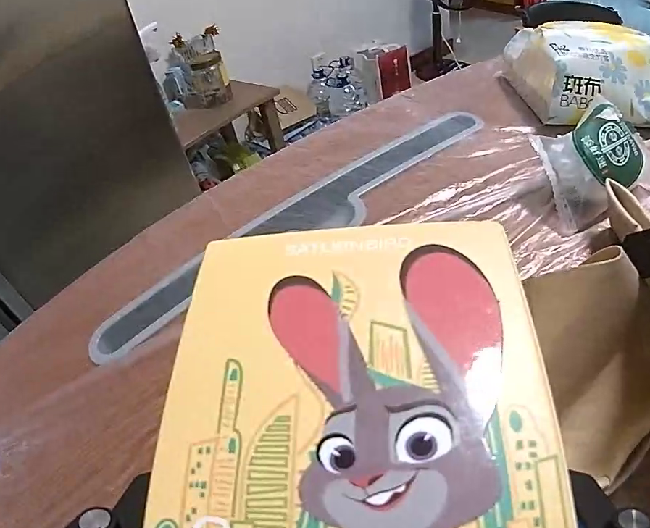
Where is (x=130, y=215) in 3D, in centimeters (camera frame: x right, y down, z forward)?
(-38.8, -10.5, 82.7)

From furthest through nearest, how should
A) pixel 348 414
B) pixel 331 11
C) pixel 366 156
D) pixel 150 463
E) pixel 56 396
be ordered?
pixel 331 11, pixel 366 156, pixel 56 396, pixel 150 463, pixel 348 414

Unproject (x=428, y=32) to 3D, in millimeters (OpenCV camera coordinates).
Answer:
(556, -1345, 2261)

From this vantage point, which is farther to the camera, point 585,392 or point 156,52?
point 156,52

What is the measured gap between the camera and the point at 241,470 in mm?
70

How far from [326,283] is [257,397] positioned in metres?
0.029

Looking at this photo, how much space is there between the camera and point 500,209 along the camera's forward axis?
0.705 ft

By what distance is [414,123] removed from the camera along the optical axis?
28.6 cm

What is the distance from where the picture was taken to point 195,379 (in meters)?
0.084

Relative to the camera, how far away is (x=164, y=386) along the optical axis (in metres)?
0.175

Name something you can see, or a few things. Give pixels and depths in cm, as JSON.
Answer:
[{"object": "tissue", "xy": [598, 76], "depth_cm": 23.6}, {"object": "yellow cardboard box", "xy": [367, 421], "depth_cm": 7.3}]

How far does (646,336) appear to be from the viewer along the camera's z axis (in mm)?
122

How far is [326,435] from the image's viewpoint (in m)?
0.073

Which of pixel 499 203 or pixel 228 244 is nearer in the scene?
pixel 228 244

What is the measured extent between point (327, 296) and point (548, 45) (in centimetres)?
26.5

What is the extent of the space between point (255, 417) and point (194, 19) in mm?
1672

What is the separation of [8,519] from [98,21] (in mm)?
747

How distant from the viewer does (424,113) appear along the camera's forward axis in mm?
295
